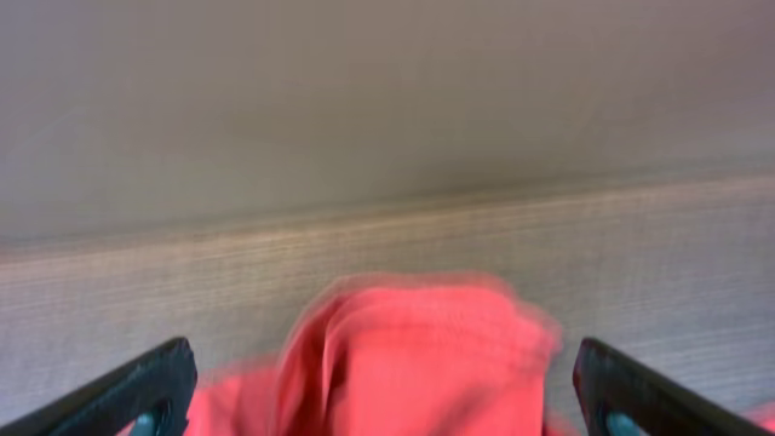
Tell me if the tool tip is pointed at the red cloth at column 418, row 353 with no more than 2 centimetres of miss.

no

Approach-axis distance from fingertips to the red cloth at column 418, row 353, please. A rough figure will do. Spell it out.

four centimetres

